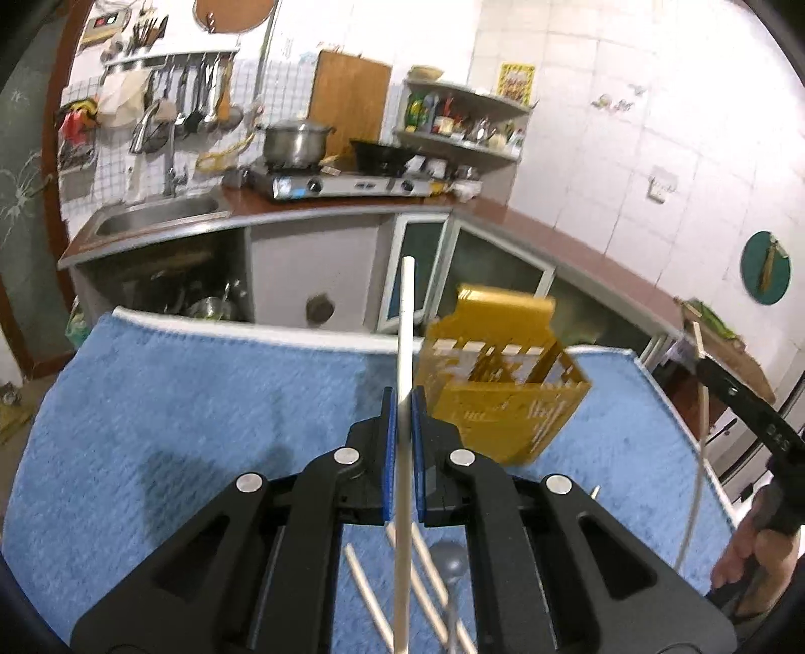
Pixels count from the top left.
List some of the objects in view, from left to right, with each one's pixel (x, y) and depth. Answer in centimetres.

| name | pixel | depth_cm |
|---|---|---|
| metal faucet | [172, 180] | 84.3 |
| gas stove | [281, 184] | 85.2 |
| steel pot | [291, 144] | 89.3 |
| wooden cutting board | [349, 93] | 120.2 |
| green bottle | [413, 109] | 142.7 |
| metal spoon | [449, 558] | 20.3 |
| yellow utensil holder | [495, 369] | 29.6 |

